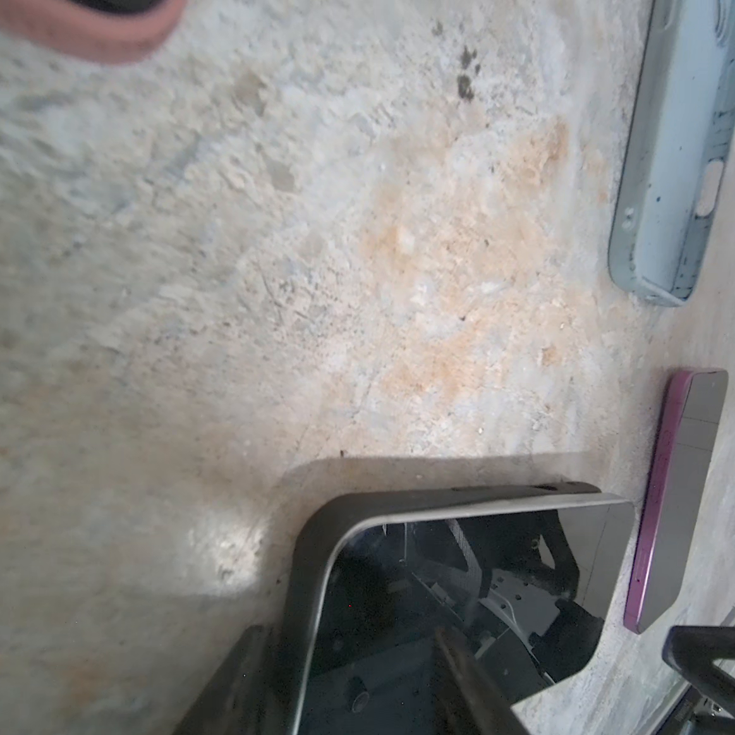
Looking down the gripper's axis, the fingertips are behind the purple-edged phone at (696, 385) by 5.7in.
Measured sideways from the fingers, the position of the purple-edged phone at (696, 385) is 7.4in right.
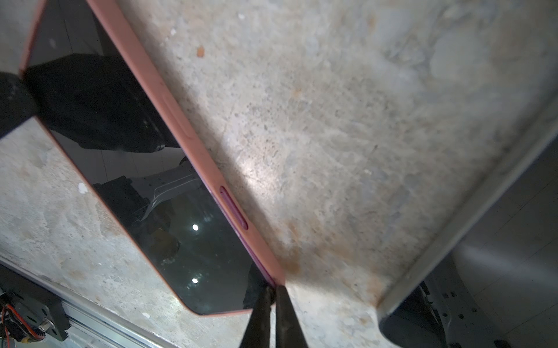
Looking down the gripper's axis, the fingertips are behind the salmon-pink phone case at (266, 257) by 0.3in.
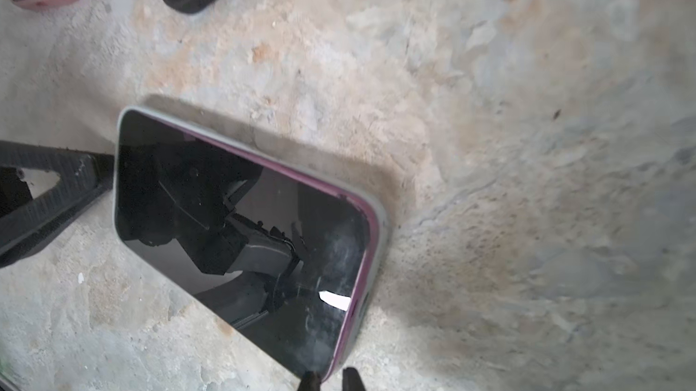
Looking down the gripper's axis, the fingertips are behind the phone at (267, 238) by 1.8in.
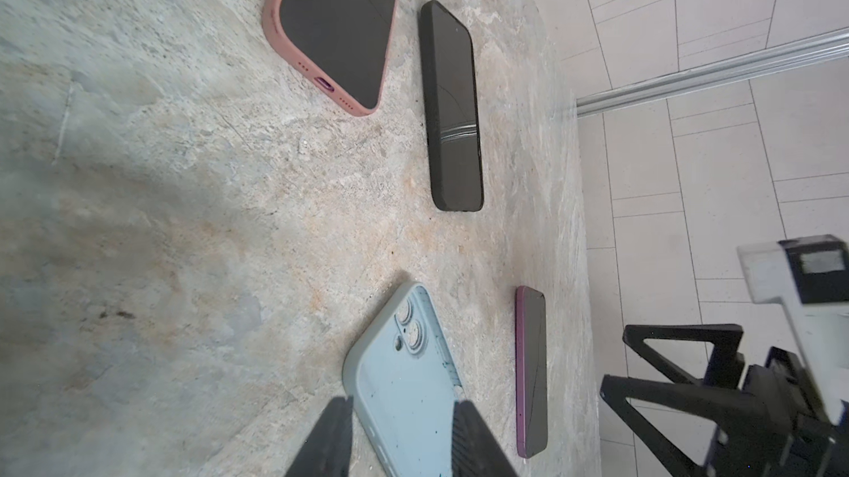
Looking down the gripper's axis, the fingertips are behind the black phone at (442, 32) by 10.0in.
